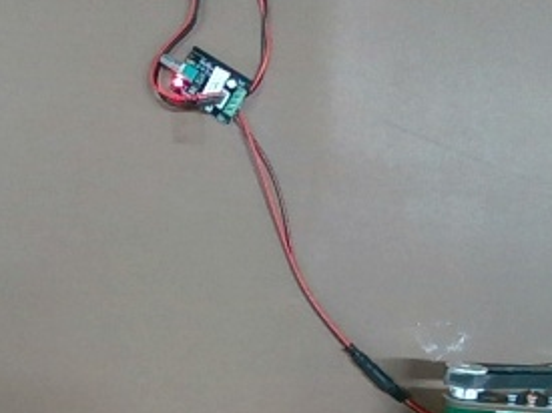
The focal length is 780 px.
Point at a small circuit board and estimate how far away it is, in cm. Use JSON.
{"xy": [205, 77], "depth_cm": 54.4}
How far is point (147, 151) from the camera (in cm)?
56.1
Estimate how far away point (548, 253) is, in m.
0.58
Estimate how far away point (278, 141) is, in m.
0.56
